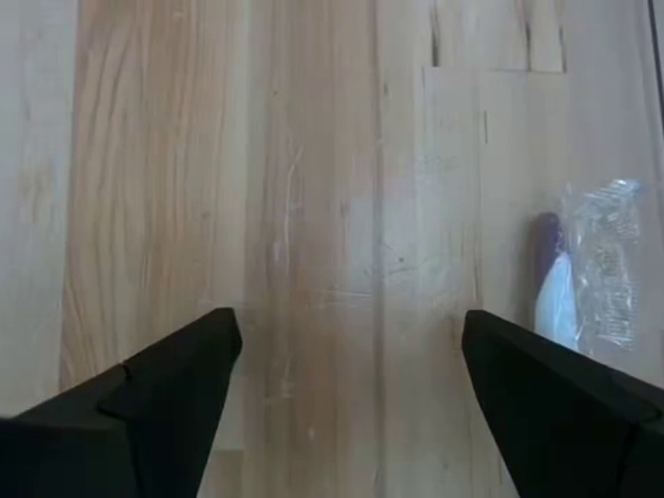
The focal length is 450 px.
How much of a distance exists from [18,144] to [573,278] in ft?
0.463

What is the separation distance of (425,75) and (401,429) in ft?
0.293

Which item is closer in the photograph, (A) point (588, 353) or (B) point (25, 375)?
(B) point (25, 375)

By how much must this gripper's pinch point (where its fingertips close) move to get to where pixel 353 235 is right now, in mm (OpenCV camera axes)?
(1, -22, 2)

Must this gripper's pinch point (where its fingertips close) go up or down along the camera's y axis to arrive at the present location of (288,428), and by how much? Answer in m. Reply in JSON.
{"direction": "down", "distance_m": 0.023}

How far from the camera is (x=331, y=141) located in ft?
0.371

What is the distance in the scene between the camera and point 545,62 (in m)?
0.123

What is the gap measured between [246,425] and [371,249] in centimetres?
5.1

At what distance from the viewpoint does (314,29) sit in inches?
4.51

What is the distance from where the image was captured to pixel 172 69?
0.356ft

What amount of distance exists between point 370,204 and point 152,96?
0.059 m

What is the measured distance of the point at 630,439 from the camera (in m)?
0.061

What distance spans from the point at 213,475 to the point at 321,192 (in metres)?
0.072

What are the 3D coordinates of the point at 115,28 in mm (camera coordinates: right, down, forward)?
(-53, -54, 107)

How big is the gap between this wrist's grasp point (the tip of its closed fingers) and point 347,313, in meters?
0.003

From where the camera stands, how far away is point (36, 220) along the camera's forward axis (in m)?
0.101

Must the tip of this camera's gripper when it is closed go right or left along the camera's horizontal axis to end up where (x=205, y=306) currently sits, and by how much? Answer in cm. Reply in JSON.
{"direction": "left", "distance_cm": 3.4}

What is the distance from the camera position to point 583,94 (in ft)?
0.407

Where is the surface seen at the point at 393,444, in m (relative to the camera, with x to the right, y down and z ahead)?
(0.015, 0.047, 0.109)

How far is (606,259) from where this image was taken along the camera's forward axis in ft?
0.398

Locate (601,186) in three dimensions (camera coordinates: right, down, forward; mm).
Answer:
(71, -17, 123)

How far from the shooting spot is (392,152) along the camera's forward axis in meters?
0.115

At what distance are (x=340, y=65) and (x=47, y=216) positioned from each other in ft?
0.263
